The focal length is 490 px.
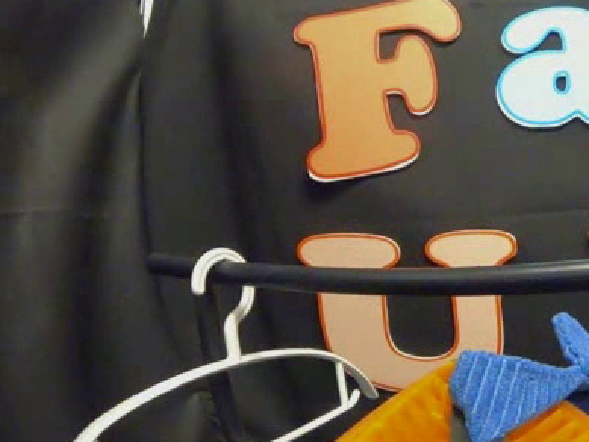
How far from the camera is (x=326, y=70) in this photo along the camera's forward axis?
69.2 cm

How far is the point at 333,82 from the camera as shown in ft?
2.25

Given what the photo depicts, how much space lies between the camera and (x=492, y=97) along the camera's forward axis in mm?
621

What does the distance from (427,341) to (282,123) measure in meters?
0.42

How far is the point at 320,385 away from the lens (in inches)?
29.58

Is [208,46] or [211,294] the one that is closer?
[211,294]

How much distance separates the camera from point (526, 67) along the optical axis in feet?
1.98

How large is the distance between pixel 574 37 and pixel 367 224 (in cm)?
45.1

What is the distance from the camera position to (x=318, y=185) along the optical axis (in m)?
0.69

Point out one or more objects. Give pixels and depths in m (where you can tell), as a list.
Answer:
- blue knitted garment (556, 392)
- black horizontal clothes rail (571, 270): 0.206 m

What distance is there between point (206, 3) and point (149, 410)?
0.75 meters

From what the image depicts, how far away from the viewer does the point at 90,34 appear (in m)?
0.68

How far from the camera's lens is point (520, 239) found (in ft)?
2.00

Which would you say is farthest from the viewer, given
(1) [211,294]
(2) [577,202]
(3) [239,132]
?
(3) [239,132]

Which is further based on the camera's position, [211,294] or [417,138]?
[417,138]

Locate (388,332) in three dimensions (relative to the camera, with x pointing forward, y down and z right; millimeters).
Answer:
(687, 186, 125)

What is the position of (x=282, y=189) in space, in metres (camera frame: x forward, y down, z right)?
(0.714, -0.050, -0.018)

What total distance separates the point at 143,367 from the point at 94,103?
43.2cm
